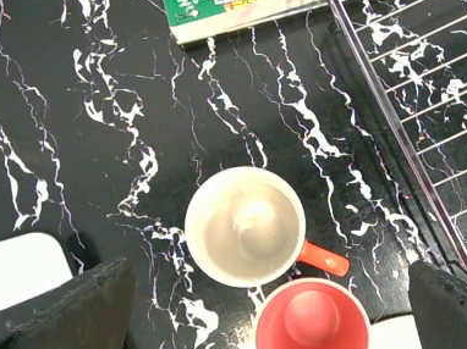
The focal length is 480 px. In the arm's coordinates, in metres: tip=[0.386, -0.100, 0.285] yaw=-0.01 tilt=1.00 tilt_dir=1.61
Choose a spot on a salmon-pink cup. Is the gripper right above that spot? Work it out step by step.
Salmon-pink cup: at (313, 323)
Going straight down, the gripper lands at: (300, 268)
Error right in the image ≈ 0.011 m
Error up in the image ≈ -0.047 m
Image right, in the arm's axes = (cos(yaw), sin(yaw)) = (cos(-0.01), sin(-0.01)) = (1.000, -0.010)
Image up, in the arm's axes = (-sin(yaw), cos(yaw)) = (0.010, 1.000)
Move = error right × image right + error up × image up = 0.011 × (1.000, -0.010) + (-0.047) × (0.010, 1.000) = (0.011, -0.047) m
Goal = tip + move = (0.386, -0.100) + (0.011, -0.047) = (0.397, -0.147) m
Length of the move = √(0.011² + (-0.047)²) = 0.048 m
Lined up (within 0.02 m)? 0.048 ≥ 0.02, so no
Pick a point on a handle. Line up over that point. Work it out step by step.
Handle: at (313, 255)
Going straight down, the gripper lands at: (300, 268)
Error right in the image ≈ 0.012 m
Error up in the image ≈ 0.009 m
Image right, in the arm's axes = (cos(yaw), sin(yaw)) = (cos(-0.01), sin(-0.01)) = (1.000, -0.010)
Image up, in the arm's axes = (-sin(yaw), cos(yaw)) = (0.010, 1.000)
Move = error right × image right + error up × image up = 0.012 × (1.000, -0.010) + 0.009 × (0.010, 1.000) = (0.012, 0.009) m
Goal = tip + move = (0.386, -0.100) + (0.012, 0.009) = (0.398, -0.091) m
Length of the move = √(0.012² + 0.009²) = 0.015 m
Lined up already (within 0.02 m)? 0.015 < 0.02, so yes
